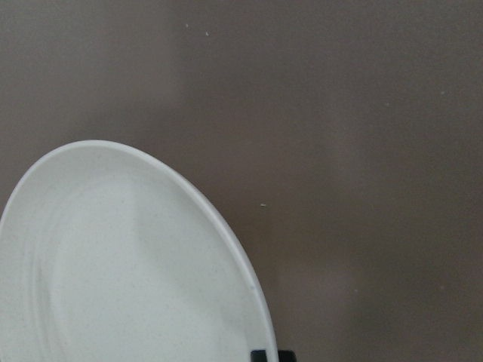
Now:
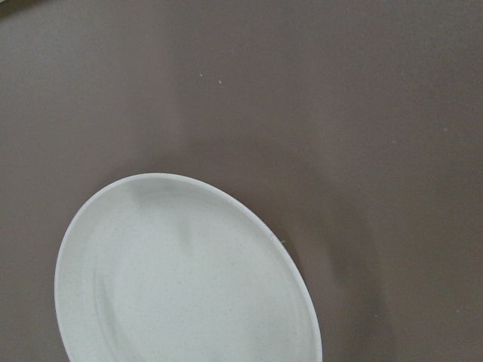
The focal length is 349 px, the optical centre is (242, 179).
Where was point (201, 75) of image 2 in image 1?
[187, 23]
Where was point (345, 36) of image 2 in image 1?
out of view
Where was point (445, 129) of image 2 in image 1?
[444, 91]
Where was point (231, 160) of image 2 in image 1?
[214, 117]
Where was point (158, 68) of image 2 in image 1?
[142, 14]
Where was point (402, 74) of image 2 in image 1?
[402, 29]
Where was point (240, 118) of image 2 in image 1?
[226, 72]
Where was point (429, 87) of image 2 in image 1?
[430, 45]
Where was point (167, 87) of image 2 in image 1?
[151, 35]
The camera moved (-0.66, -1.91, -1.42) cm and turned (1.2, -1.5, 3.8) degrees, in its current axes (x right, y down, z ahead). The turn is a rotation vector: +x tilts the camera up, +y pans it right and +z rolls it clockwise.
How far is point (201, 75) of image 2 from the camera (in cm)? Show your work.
Same point in image 1: (187, 23)
Lens distortion: small
Without the rotation = (187, 23) rotated by (-1.2, 1.5, -3.8) degrees = (187, 36)
Disparity in y = 36 − 75 = -39 px
Pixels from centre = 36 − 179 = -143 px
Depth = (focal length × move down − pixels from centre × move ahead) / disparity = (349 × (-1.91) − (-143) × (-1.42)) / (-39) = (-666.59 − 203.06) / (-39) = -869.65 / (-39) = 22.3 cm
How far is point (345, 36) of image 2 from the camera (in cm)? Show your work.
Same point in image 1: out of view, so can't triangulate
Depth ≈ 18.9 cm
